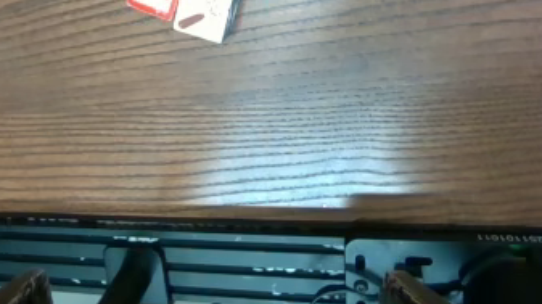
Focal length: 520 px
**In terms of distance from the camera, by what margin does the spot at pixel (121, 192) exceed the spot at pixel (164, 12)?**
9.0 centimetres

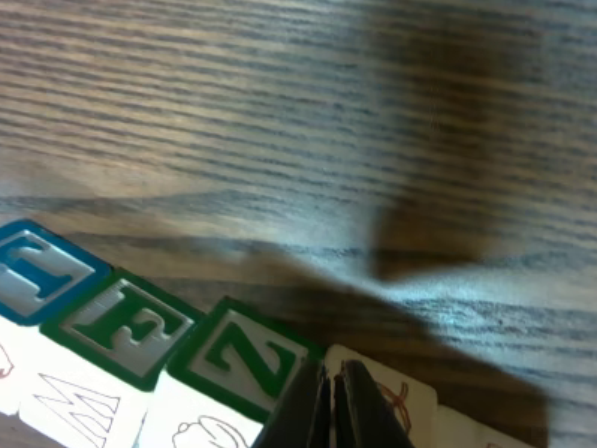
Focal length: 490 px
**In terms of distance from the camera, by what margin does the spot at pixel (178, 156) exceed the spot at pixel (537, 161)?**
2.3 centimetres

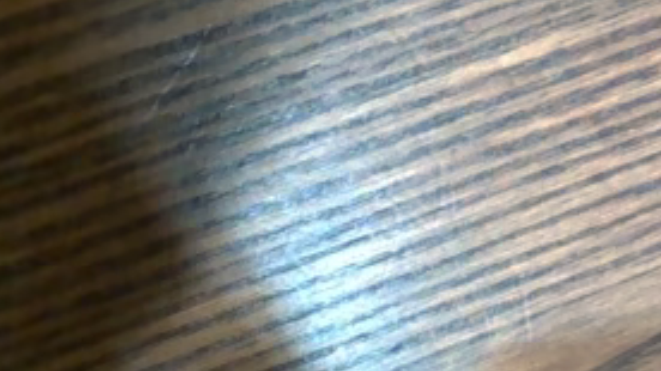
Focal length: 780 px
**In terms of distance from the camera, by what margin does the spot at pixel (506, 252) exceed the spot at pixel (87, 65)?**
2.5 centimetres

